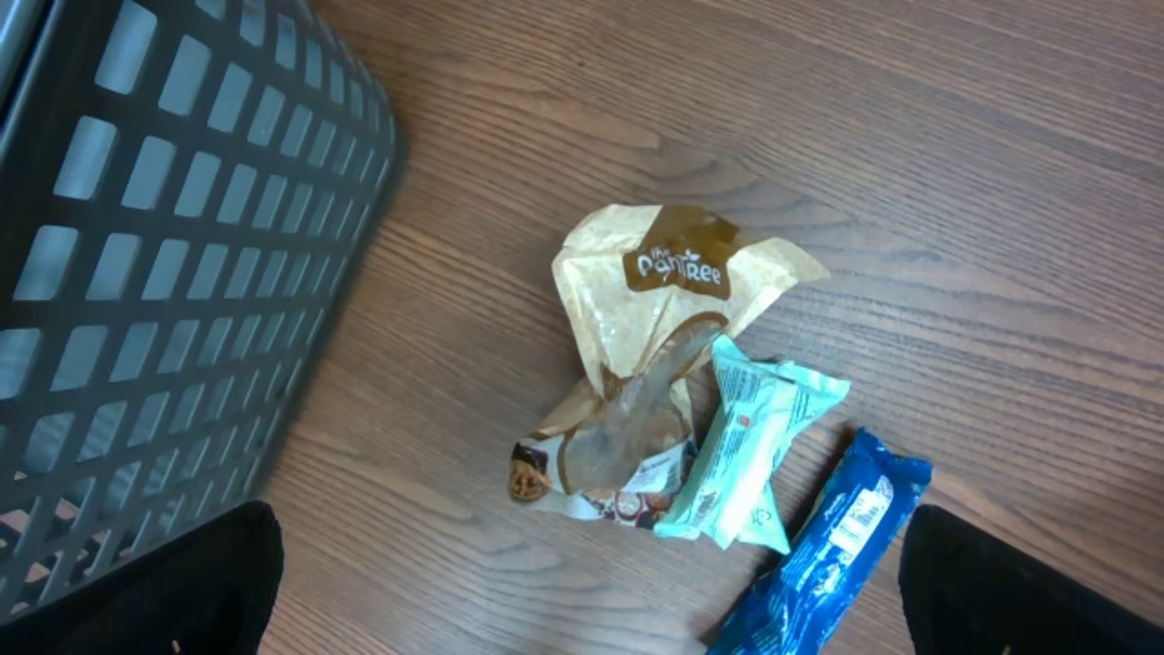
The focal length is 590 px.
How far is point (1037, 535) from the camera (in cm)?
35.3
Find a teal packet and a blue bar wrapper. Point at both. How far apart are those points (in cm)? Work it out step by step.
Teal packet: pixel (777, 393), depth ≈ 33.4 cm
Blue bar wrapper: pixel (786, 617), depth ≈ 33.9 cm
Gap in the image plane ≈ 13.0 cm
Depth gap = 33.9 - 33.4 = 0.5 cm
Distance = sqrt(gap in the image plane^2 + depth gap^2) = sqrt(13.0^2 + 0.5^2) = 13.0 cm
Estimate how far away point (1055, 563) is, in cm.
35.2
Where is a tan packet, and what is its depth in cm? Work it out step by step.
Position in the image: (668, 279)
Opposite edges: (528, 503), (722, 219)
Size in the image = sqrt((722 - 528)^2 + (503 - 219)^2) = 344 px
True size ≈ 18.6 cm
Depth = focal length * true size / size in the image = 590 * 18.6 / 344 = 31.9 cm
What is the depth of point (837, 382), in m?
0.351
